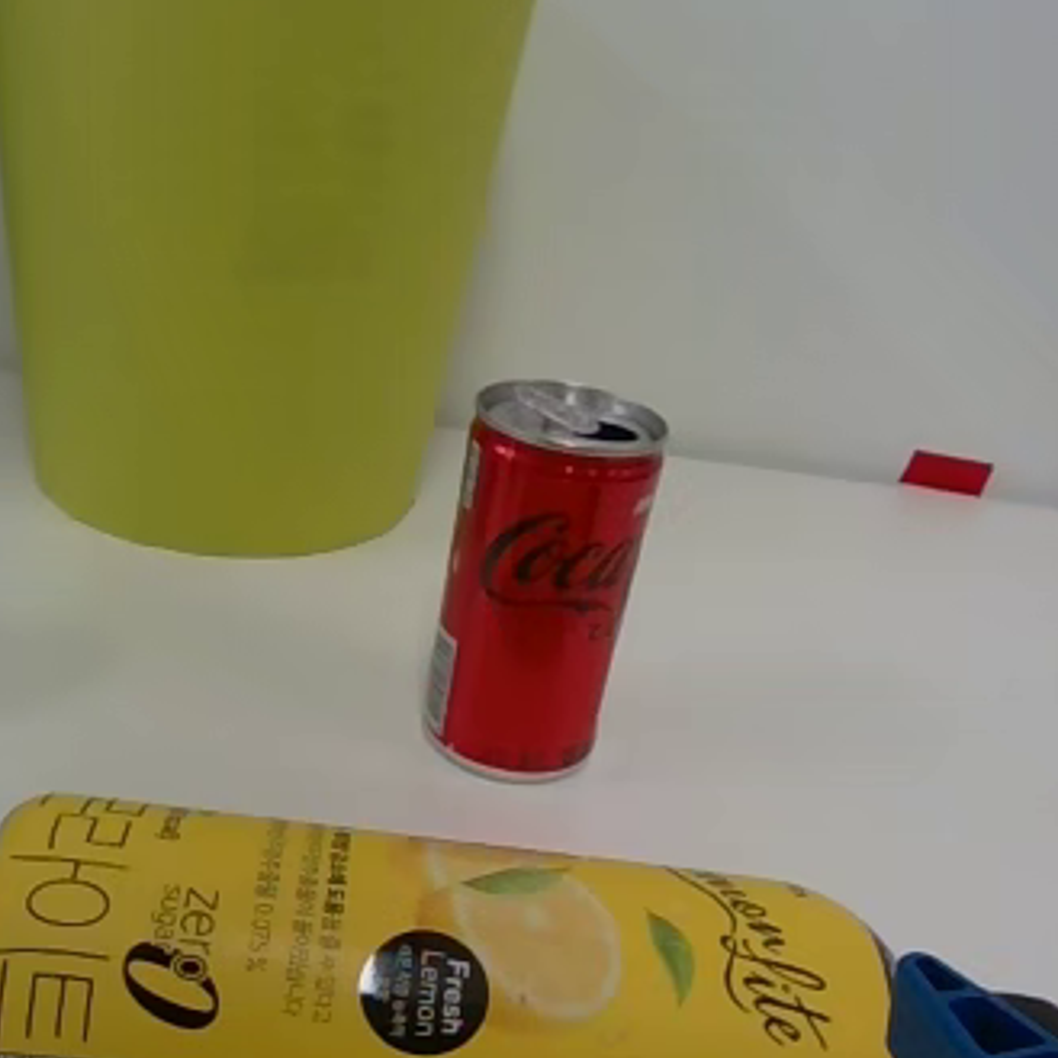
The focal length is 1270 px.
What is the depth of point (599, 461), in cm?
31.5
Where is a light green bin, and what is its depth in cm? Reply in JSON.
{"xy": [242, 172], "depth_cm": 38.7}
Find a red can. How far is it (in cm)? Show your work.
Position in the image: (541, 577)
Edge pixels: (501, 774), (578, 387)
Apparent span = √((578 - 501)² + (774 - 387)²) = 395 px
Physical span ≈ 11.1 cm
Distance = focal length × physical span / apparent span = 1270 × 11.1 / 395 = 35.7 cm
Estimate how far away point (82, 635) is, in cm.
40.3
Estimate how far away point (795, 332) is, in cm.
60.6
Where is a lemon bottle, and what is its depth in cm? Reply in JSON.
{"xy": [438, 1014], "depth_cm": 21.0}
